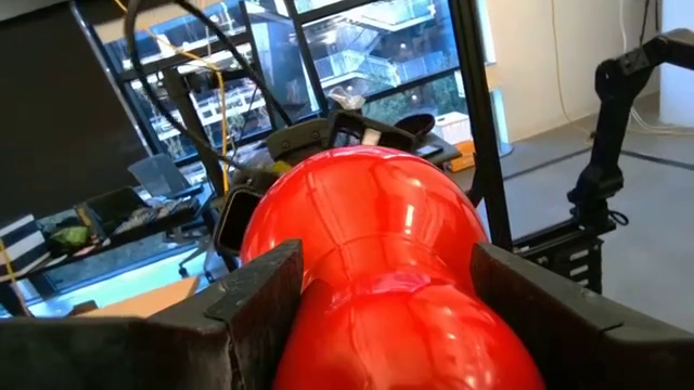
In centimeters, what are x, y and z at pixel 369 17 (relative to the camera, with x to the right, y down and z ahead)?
(16.4, -155.8, 301.2)

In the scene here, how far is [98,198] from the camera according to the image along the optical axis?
1983 mm

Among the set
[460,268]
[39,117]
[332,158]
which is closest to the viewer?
[460,268]

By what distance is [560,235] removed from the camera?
81.3cm

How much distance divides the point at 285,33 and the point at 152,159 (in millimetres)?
1446

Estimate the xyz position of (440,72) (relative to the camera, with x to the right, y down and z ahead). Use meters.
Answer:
(0.829, -1.157, 3.201)

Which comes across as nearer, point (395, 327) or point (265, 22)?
point (395, 327)

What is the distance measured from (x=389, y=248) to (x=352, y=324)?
3.9 cm

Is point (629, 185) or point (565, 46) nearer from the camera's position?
point (629, 185)

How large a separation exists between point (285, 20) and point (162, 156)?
1.48 metres

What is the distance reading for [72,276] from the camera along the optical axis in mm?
3125

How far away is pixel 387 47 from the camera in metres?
3.10

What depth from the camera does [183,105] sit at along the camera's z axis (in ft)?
3.31

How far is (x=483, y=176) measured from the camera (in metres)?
0.71

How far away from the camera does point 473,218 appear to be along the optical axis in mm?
134

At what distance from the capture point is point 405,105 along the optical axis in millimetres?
3235

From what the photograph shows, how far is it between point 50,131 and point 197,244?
1403mm

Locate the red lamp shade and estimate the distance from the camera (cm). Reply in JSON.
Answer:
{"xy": [369, 233], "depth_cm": 11.9}
